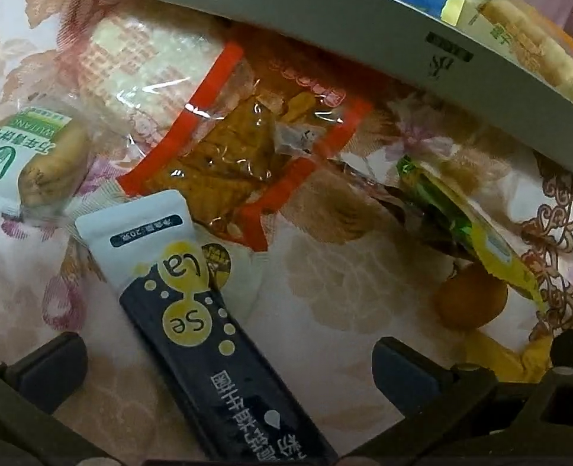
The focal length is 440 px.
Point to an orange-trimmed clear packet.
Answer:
(253, 147)

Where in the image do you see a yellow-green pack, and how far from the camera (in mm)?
[466, 235], 162 mm

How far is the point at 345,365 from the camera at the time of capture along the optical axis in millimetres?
171

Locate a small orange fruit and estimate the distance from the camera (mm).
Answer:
(469,301), 196 mm

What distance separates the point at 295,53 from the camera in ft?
0.70

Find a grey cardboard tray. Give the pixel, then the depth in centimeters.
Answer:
[283, 10], 16.9 centimeters

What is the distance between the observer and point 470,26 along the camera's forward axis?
0.26 meters

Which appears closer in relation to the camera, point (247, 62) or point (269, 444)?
point (269, 444)

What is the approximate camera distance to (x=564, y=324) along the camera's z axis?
0.24 metres

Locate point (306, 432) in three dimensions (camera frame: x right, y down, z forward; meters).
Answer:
(0.008, 0.065, 0.135)

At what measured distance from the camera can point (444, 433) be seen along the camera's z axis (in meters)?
0.07

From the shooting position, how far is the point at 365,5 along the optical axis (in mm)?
163

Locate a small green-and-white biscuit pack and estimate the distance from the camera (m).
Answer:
(35, 164), 0.147 m

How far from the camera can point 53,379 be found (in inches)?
4.03

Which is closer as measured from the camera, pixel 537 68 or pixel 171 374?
pixel 171 374

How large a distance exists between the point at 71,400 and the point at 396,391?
0.334 feet

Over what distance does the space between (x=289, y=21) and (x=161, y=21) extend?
0.07 meters

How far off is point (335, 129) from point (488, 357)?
13.4 centimetres

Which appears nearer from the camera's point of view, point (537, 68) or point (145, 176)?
point (145, 176)

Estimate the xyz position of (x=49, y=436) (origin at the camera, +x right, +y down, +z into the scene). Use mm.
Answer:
(-39, 35, 61)

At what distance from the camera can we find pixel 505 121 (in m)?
0.20

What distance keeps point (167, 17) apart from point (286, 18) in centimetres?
6.4
